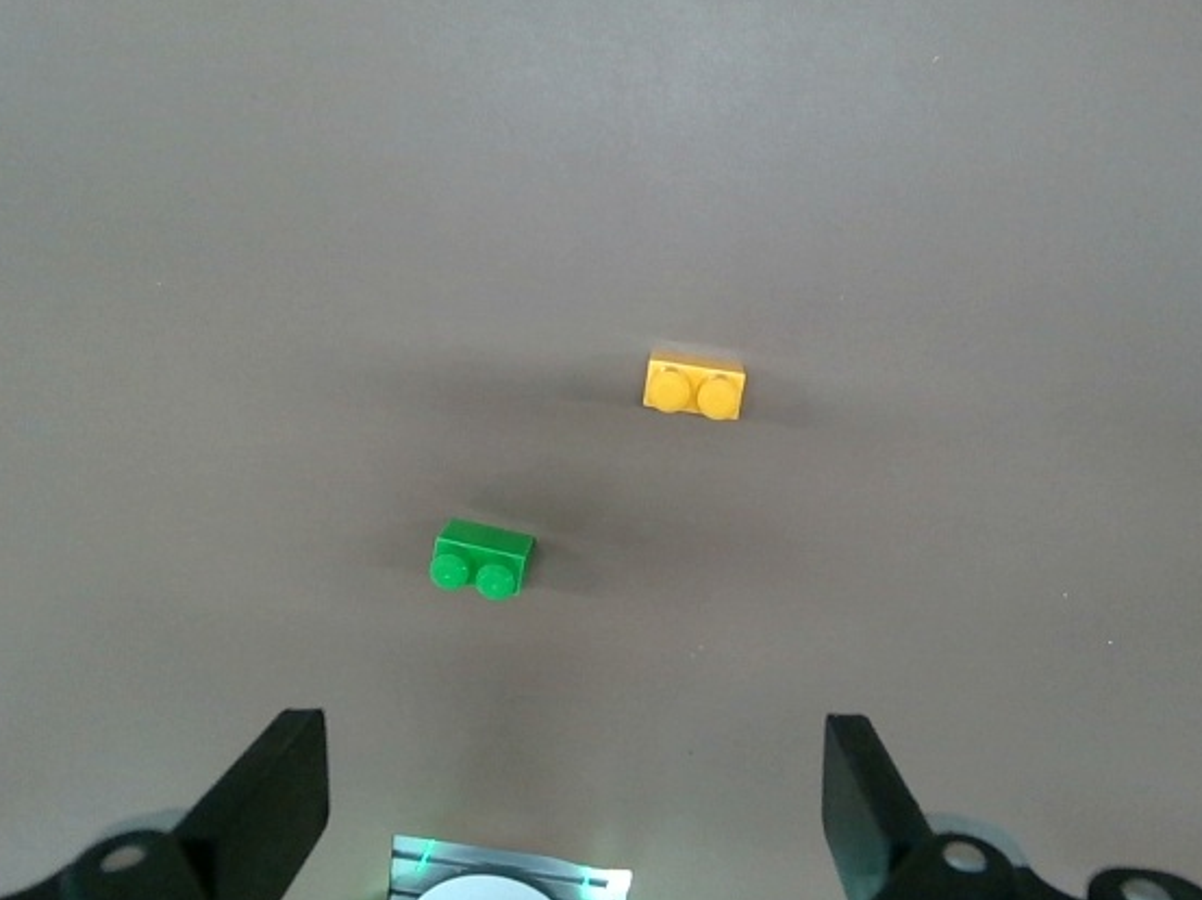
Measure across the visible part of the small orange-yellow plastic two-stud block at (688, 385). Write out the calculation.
Actual span ≈ 6.3 cm
Edge pixels: (645, 378), (742, 394)
Span in the image = √((742 − 645)² + (394 − 378)²) = 98 px
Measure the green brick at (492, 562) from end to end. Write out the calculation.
Actual span ≈ 6.3 cm
Edge pixels: (436, 550), (525, 570)
Span in the image = √((525 − 436)² + (570 − 550)²) = 91 px
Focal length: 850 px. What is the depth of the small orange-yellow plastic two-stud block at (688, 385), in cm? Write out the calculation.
Depth = focal length × actual span / span in the image = 850 × 6.3 / 98 = 54.6 cm
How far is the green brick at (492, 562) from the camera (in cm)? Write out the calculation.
Depth = focal length × actual span / span in the image = 850 × 6.3 / 91 = 58.8 cm
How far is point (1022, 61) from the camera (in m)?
0.519
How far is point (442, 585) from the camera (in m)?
0.584
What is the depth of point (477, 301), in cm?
57.5
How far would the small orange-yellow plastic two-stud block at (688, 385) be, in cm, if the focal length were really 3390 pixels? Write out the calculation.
Depth = focal length × actual span / span in the image = 3390 × 6.3 / 98 = 217.9 cm
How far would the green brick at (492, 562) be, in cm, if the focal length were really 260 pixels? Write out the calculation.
Depth = focal length × actual span / span in the image = 260 × 6.3 / 91 = 18.0 cm
